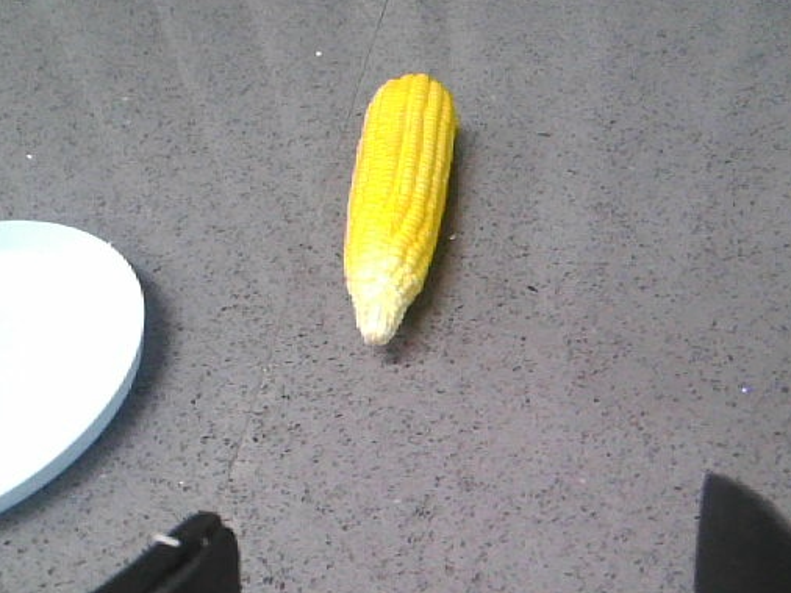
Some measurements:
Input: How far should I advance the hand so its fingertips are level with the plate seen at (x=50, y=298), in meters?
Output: 0.278 meters
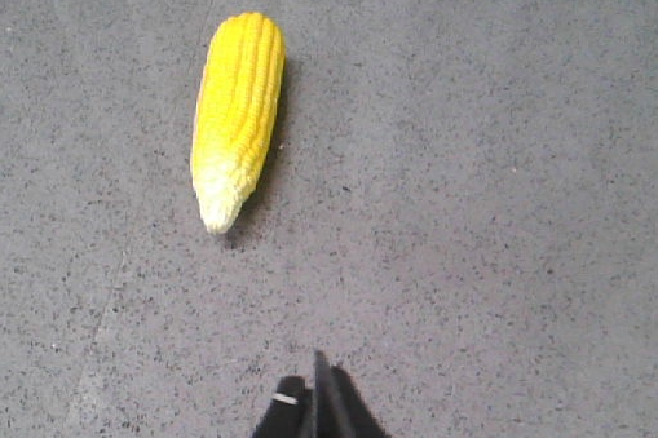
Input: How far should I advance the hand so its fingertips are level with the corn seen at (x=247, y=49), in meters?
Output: 0.330 meters
